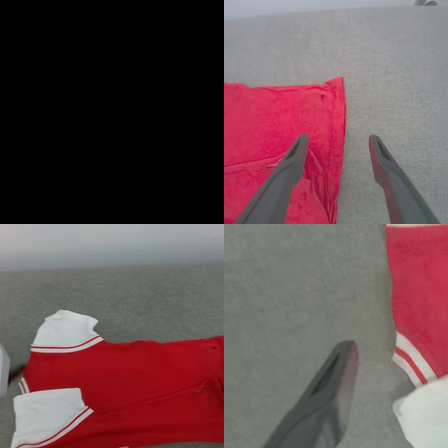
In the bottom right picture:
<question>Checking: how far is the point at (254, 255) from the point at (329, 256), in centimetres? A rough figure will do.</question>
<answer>4 centimetres</answer>
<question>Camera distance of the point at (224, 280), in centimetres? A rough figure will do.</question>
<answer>21 centimetres</answer>
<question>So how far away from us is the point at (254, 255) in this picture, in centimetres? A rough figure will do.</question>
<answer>20 centimetres</answer>
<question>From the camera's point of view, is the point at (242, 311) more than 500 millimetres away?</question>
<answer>no</answer>
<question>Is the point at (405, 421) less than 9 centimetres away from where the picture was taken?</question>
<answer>no</answer>
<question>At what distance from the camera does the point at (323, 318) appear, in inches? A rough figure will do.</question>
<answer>8 inches</answer>
